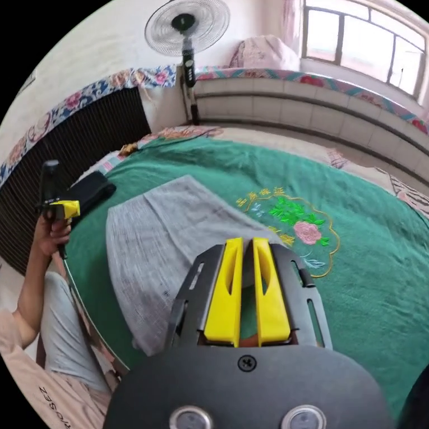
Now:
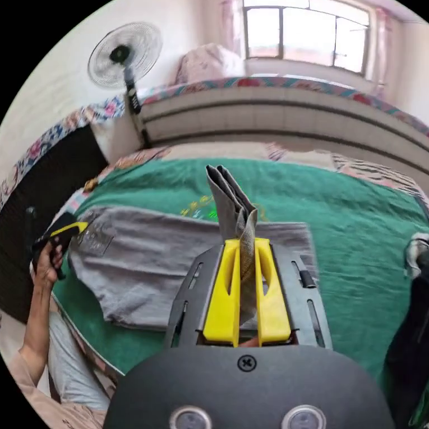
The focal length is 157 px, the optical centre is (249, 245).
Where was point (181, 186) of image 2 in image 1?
[237, 171]
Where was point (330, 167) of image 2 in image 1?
[390, 190]
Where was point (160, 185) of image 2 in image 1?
[210, 165]
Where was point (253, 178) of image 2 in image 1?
[319, 183]
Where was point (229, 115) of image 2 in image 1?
[286, 110]
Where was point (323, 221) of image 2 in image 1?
[386, 247]
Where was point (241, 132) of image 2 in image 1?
[294, 130]
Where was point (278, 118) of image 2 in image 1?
[335, 124]
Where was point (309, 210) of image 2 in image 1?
[374, 232]
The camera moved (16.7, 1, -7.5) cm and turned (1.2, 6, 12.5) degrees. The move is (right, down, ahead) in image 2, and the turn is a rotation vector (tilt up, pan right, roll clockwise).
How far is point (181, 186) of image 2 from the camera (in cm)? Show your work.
Same point in image 1: (237, 171)
Lens distortion: too large to triangulate
Depth by eye: about 78.4 cm
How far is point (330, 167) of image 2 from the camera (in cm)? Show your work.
Same point in image 1: (390, 190)
Lens distortion: too large to triangulate
Depth by eye: about 86.3 cm
